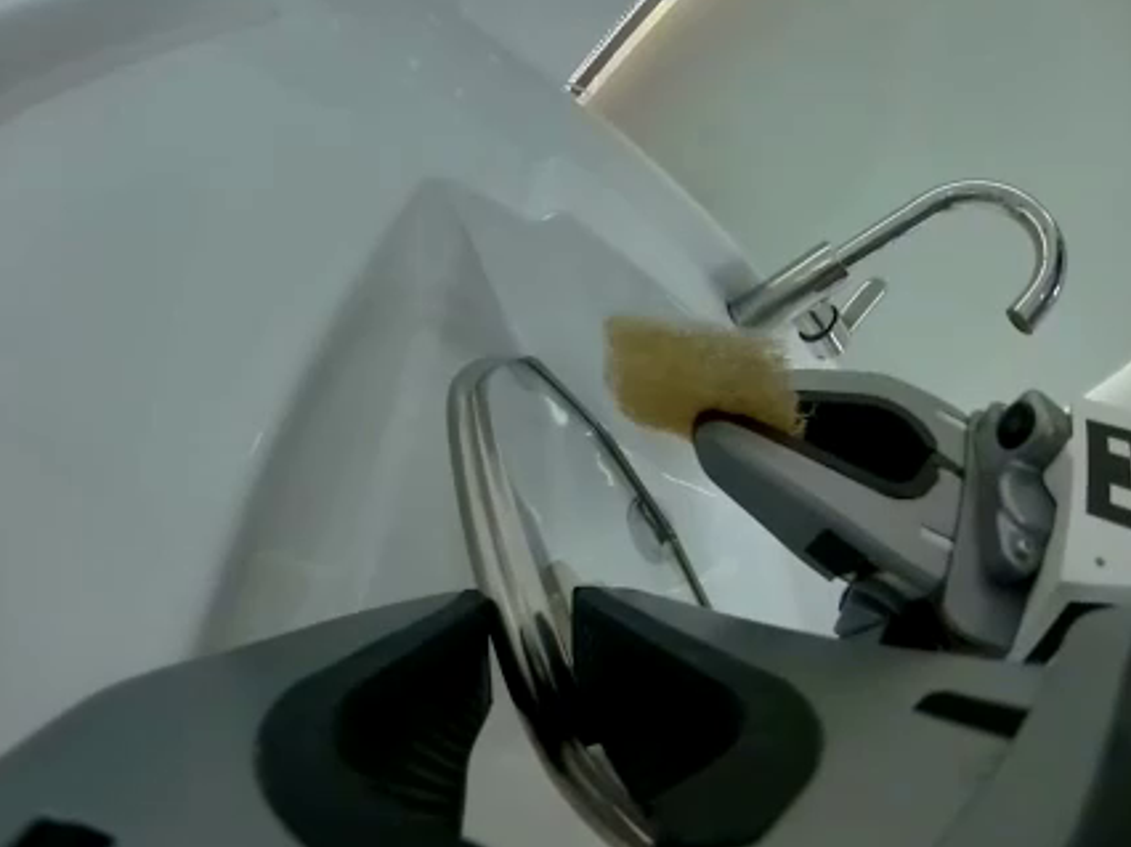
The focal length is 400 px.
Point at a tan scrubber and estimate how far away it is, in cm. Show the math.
Position in the image: (667, 375)
Opposite edges: (606, 377), (789, 377)
Apparent span = 789 − 606 = 183 px
Actual span ≈ 7.1 cm
Depth = focal length × actual span / apparent span = 400 × 7.1 / 183 = 15.5 cm
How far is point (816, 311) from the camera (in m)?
0.31
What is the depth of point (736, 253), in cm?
33.7
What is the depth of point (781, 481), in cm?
11.9
